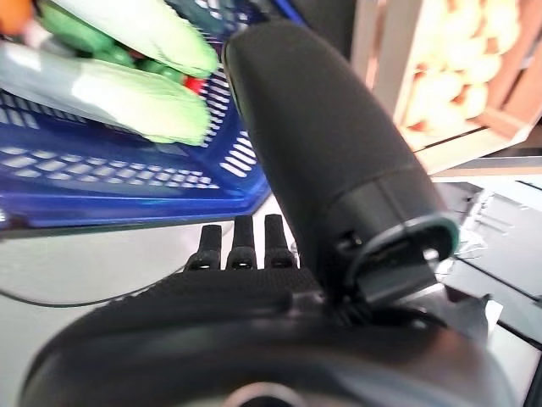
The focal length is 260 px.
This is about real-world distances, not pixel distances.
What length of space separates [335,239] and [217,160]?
45.6 centimetres

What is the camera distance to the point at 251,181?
18.01 inches

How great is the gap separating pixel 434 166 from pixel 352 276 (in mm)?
529

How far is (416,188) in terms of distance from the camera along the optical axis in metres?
0.05

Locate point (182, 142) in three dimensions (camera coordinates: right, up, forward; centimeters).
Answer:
(-16.2, 10.7, 48.8)

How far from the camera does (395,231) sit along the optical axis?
0.05 m

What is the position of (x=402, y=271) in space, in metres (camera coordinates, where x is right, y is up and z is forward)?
(0.030, -0.016, 0.056)

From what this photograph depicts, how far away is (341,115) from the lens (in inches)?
2.40

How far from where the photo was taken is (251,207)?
44.1 cm

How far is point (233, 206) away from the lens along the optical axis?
42.4 centimetres

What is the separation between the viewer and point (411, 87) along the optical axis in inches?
15.32

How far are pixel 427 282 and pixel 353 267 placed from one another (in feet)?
0.05

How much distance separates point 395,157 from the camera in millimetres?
56

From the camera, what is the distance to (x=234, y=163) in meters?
0.48

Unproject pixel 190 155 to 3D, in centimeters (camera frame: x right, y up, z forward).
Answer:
(-14.7, 8.4, 49.0)
